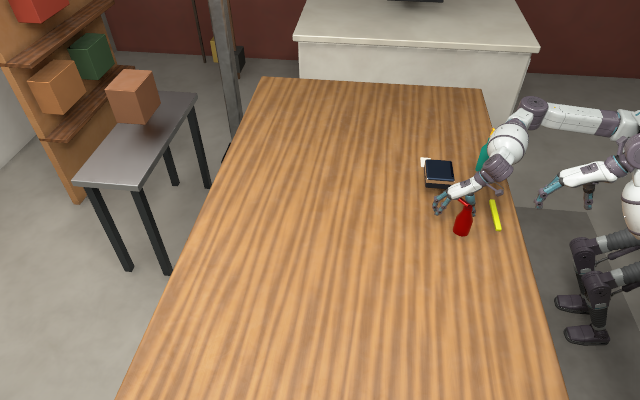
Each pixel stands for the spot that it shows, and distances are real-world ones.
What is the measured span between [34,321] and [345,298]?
1.939 metres

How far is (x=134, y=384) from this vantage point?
53.07 inches

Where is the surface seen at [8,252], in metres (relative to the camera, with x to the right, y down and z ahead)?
(-1.998, 0.337, 2.835)

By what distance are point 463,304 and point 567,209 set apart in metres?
2.007

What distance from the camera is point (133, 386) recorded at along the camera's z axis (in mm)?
1343

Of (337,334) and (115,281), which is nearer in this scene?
(337,334)

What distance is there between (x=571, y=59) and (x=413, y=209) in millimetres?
3598

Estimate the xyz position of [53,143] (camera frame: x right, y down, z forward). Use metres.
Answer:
(-1.708, -0.362, 2.831)

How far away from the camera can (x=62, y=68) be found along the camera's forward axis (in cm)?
266.0

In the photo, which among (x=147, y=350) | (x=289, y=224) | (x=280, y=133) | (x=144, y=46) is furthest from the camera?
(x=144, y=46)

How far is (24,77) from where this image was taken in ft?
8.366

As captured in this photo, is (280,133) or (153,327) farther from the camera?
(280,133)

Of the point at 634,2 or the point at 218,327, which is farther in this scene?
the point at 634,2

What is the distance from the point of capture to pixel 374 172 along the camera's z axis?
207.9 centimetres

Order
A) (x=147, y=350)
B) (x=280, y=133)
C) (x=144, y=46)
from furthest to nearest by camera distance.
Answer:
(x=144, y=46) → (x=280, y=133) → (x=147, y=350)

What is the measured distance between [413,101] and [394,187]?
30.32 inches

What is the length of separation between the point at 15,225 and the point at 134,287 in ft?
3.590

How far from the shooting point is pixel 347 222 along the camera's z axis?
6.046 feet

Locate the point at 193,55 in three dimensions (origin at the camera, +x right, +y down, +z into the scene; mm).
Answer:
(-1399, -1598, 4888)

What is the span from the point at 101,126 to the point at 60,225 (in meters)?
0.804

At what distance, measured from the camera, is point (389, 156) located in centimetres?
216.8

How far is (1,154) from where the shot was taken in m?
3.439

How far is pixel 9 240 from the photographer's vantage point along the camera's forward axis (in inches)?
114.56
